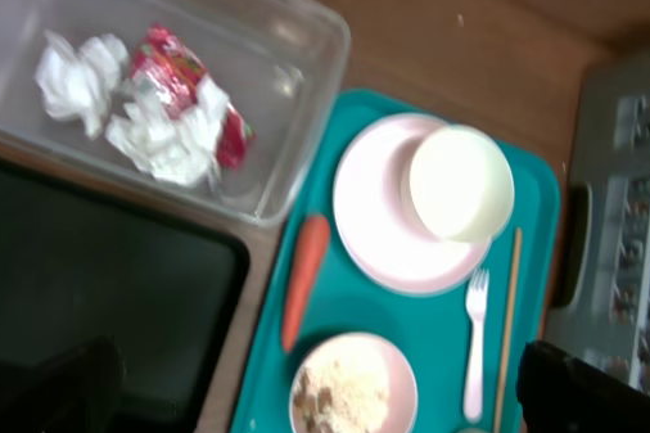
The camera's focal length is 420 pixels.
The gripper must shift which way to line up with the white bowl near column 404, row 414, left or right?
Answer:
right
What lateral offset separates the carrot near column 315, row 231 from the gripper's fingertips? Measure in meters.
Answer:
0.006 left
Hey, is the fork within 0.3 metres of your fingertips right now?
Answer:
no
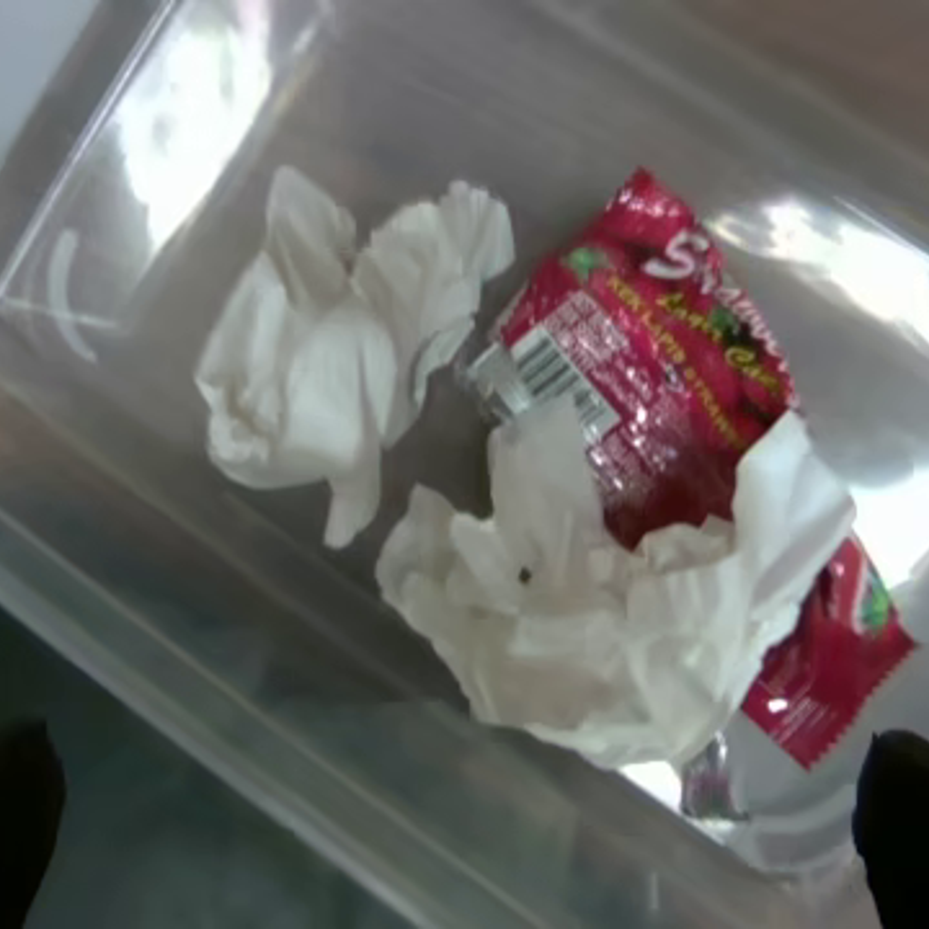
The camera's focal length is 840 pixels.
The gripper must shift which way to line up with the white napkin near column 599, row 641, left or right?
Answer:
right
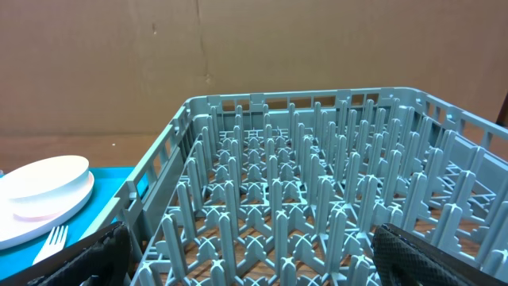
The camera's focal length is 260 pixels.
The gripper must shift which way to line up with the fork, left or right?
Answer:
left
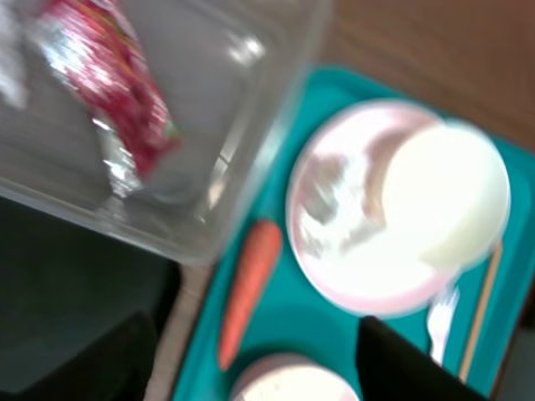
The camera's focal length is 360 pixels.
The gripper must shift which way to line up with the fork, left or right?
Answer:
right
